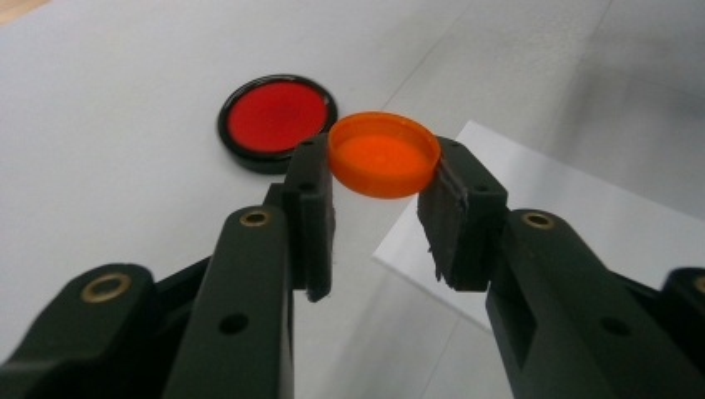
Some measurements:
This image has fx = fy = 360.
(1) For this image, determine the depth of the point at 188,187. Answer in millimeters. A rough figure will do.
Solution: 191
(2) Find the depth of the point at 451,68. Answer in millimeters. A rough figure will do.
Solution: 239
(3) Which is the more faraway one, the point at 506,155 or the point at 589,57?
Solution: point at 589,57
(4) ok so the point at 488,201 and the point at 587,49, which one is further away from the camera in this shot
Solution: point at 587,49
(5) Kindly provide the distance between the point at 589,57 and the point at 488,201. Answer in millimeters. A rough figure will do.
Solution: 235
(6) How far away from the viewer does the point at 73,268 sit? Answer in millimeters. A rough figure will do.
Solution: 167
(7) Next, the distance between the point at 188,187 and the point at 506,155. Answer in millimeters. A rough figure will do.
Solution: 174
